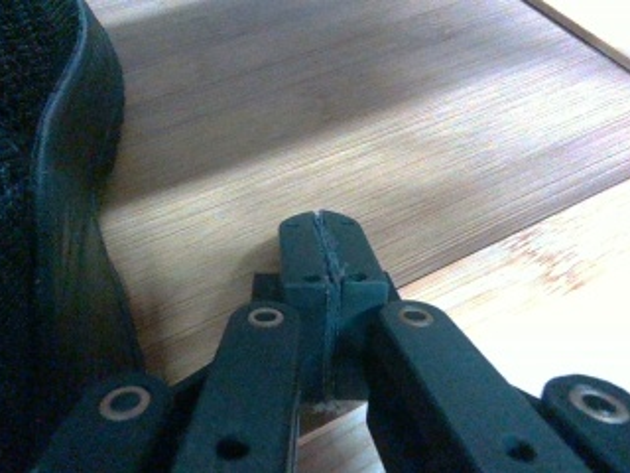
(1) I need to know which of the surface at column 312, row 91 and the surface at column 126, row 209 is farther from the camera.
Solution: The surface at column 312, row 91.
